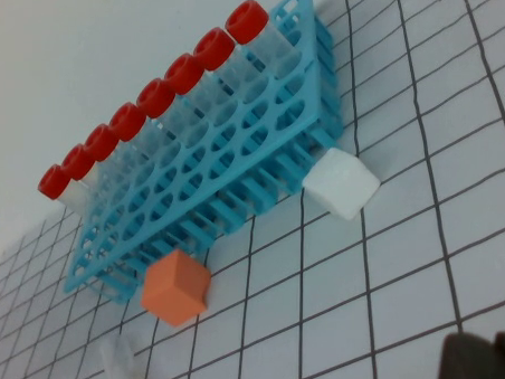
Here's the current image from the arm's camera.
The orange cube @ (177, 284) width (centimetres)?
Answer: 5.4
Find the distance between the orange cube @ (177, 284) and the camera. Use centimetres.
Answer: 47.1
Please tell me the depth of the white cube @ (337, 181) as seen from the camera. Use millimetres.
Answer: 419
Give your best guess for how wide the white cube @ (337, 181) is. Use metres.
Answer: 0.039
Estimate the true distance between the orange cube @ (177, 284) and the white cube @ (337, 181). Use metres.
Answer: 0.135
